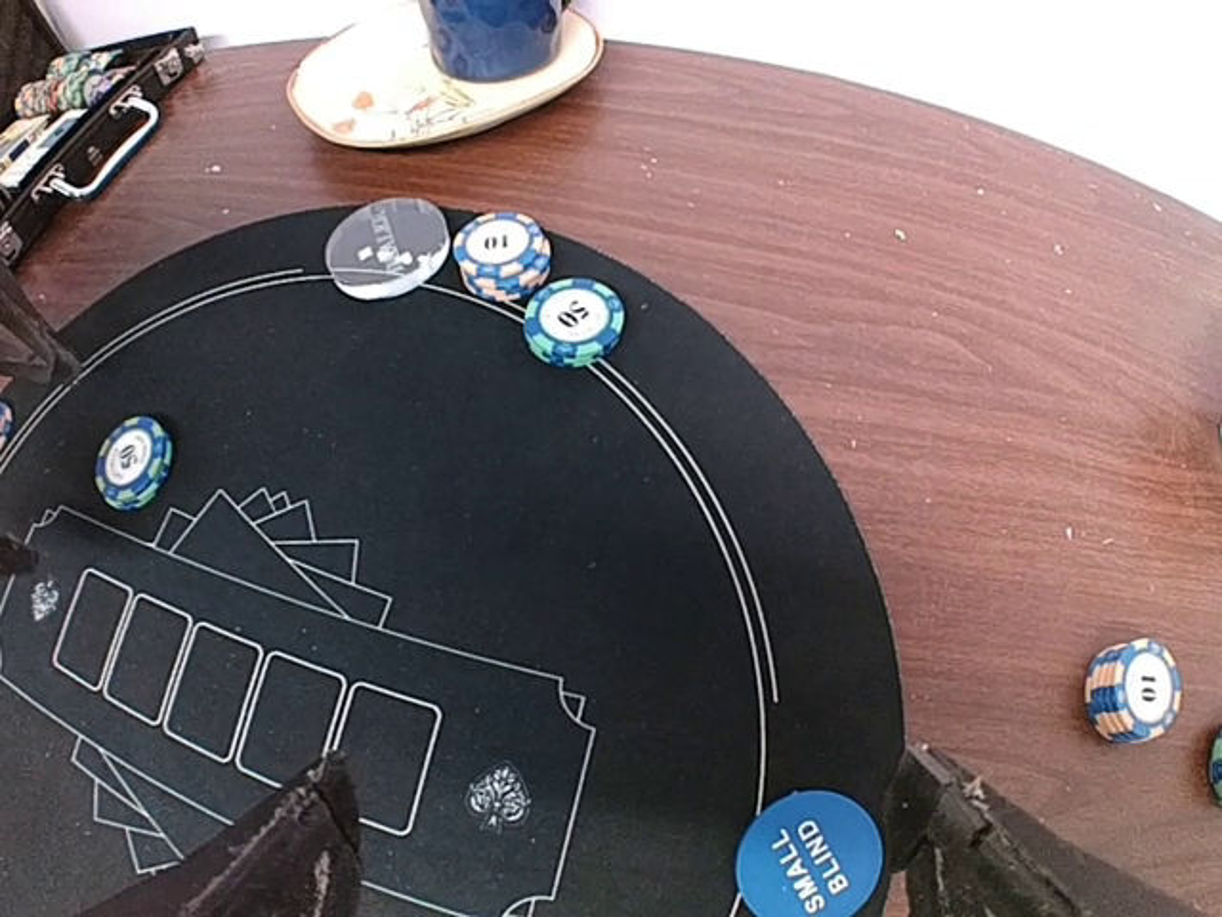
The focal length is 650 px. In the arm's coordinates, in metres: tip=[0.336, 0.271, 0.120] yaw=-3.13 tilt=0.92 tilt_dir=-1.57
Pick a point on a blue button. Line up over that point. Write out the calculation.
Blue button: at (812, 851)
Going straight down, the gripper lands at: (629, 792)
Offset right in the image ≈ 0.058 m
Offset up in the image ≈ -0.024 m
Image right, in the arm's axes = (cos(yaw), sin(yaw)) = (cos(-3.13), sin(-3.13)) = (-1.000, -0.012)
Image up, in the arm's axes = (-sin(yaw), cos(yaw)) = (0.012, -1.000)
Move = offset right * image right + offset up * image up = 0.058 * (-1.000, -0.012) + (-0.024) * (0.012, -1.000) = (-0.058, 0.023) m
Target = tip + move = (0.336, 0.271) + (-0.058, 0.023) = (0.278, 0.294) m
Distance to move = sqrt((-0.058)^2 + 0.023^2) = 0.062 m
Lined up to begin with (within 0.02 m)? 0.062 >= 0.02, so no
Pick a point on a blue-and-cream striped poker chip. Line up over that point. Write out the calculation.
Blue-and-cream striped poker chip: at (1135, 688)
Going straight down, the gripper lands at: (629, 792)
Offset right in the image ≈ 0.194 m
Offset up in the image ≈ 0.010 m
Image right, in the arm's axes = (cos(yaw), sin(yaw)) = (cos(-3.13), sin(-3.13)) = (-1.000, -0.012)
Image up, in the arm's axes = (-sin(yaw), cos(yaw)) = (0.012, -1.000)
Move = offset right * image right + offset up * image up = 0.194 * (-1.000, -0.012) + 0.010 * (0.012, -1.000) = (-0.194, -0.012) m
Target = tip + move = (0.336, 0.271) + (-0.194, -0.012) = (0.142, 0.259) m
Distance to move = sqrt((-0.194)^2 + (-0.012)^2) = 0.194 m
Lined up to begin with (within 0.02 m)? 0.194 >= 0.02, so no
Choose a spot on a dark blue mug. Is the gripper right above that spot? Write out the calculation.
Dark blue mug: at (485, 39)
Going straight down, the gripper lands at: (629, 792)
Offset right in the image ≈ -0.074 m
Offset up in the image ≈ 0.362 m
Image right, in the arm's axes = (cos(yaw), sin(yaw)) = (cos(-3.13), sin(-3.13)) = (-1.000, -0.012)
Image up, in the arm's axes = (-sin(yaw), cos(yaw)) = (0.012, -1.000)
Move = offset right * image right + offset up * image up = -0.074 * (-1.000, -0.012) + 0.362 * (0.012, -1.000) = (0.078, -0.361) m
Target = tip + move = (0.336, 0.271) + (0.078, -0.361) = (0.414, -0.090) m
Distance to move = sqrt(0.078^2 + (-0.361)^2) = 0.369 m
Lined up (within 0.02 m)? 0.369 >= 0.02, so no
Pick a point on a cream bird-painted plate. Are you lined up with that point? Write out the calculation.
Cream bird-painted plate: at (371, 90)
Going straight down, the gripper lands at: (629, 792)
Offset right in the image ≈ -0.157 m
Offset up in the image ≈ 0.376 m
Image right, in the arm's axes = (cos(yaw), sin(yaw)) = (cos(-3.13), sin(-3.13)) = (-1.000, -0.012)
Image up, in the arm's axes = (-sin(yaw), cos(yaw)) = (0.012, -1.000)
Move = offset right * image right + offset up * image up = -0.157 * (-1.000, -0.012) + 0.376 * (0.012, -1.000) = (0.162, -0.374) m
Target = tip + move = (0.336, 0.271) + (0.162, -0.374) = (0.498, -0.103) m
Distance to move = sqrt(0.162^2 + (-0.374)^2) = 0.408 m
Lined up (within 0.02 m)? 0.408 >= 0.02, so no
